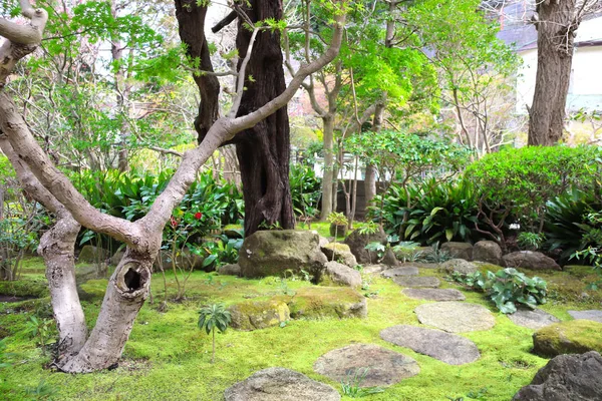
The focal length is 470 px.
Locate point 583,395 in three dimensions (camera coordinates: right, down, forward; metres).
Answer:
(1.24, 0.86, 2.07)

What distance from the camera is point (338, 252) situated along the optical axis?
564cm

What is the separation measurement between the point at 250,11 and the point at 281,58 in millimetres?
653

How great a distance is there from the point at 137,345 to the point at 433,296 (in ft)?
9.37

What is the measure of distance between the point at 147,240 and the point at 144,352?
35.2 inches

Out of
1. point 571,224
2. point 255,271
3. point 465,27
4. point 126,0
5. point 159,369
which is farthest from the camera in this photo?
point 126,0

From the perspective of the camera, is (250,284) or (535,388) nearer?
(535,388)

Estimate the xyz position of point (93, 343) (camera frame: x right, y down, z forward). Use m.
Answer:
(-1.20, 0.83, 2.72)

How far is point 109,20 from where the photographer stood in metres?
3.65

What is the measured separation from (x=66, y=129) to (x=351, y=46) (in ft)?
14.6

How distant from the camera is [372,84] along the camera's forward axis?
610 cm

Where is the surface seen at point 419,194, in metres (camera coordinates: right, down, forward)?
(1.96, -0.09, 7.71)

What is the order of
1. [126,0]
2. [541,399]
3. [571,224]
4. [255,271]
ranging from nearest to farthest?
1. [541,399]
2. [255,271]
3. [571,224]
4. [126,0]

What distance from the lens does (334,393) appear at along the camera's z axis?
8.34 feet

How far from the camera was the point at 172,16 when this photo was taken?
1314 cm

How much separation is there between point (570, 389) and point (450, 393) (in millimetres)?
667

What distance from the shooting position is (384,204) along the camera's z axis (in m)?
8.13

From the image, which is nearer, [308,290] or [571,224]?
[308,290]

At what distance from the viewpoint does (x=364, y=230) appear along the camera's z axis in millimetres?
5820

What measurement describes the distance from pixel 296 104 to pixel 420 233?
11.2 metres

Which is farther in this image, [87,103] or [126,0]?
[126,0]

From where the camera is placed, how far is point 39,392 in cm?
239

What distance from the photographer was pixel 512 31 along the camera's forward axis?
20422 mm
